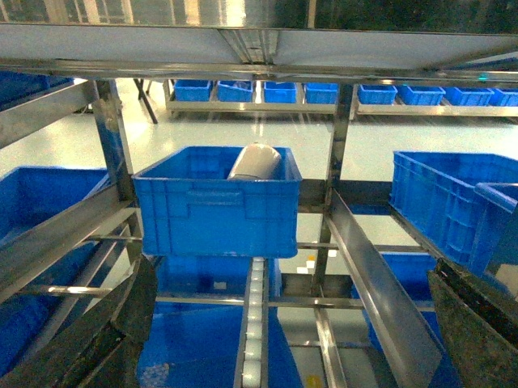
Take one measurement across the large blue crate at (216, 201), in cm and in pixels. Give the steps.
Real size ~ 29.9 cm
Endpoints: (139, 200), (297, 203)
Apparent size = sqrt((297 - 139)**2 + (203 - 200)**2) = 158 px
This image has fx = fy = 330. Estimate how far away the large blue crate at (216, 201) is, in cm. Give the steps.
Distance = focal length * real size / apparent size = 330 * 29.9 / 158 = 62.4 cm
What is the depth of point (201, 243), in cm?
64.9
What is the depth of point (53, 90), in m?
0.756
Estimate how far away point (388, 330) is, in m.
0.488
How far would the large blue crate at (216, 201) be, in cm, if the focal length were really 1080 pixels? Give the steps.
Distance = focal length * real size / apparent size = 1080 * 29.9 / 158 = 204.4 cm
